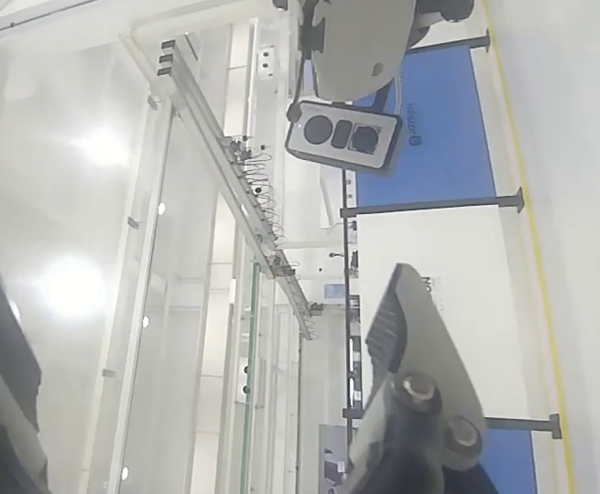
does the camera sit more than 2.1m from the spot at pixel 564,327 Yes.
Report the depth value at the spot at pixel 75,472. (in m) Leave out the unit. 3.95
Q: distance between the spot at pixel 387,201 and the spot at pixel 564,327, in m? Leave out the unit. 1.35
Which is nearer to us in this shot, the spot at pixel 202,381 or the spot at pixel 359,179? spot at pixel 359,179
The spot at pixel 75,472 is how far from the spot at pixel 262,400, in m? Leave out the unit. 2.91
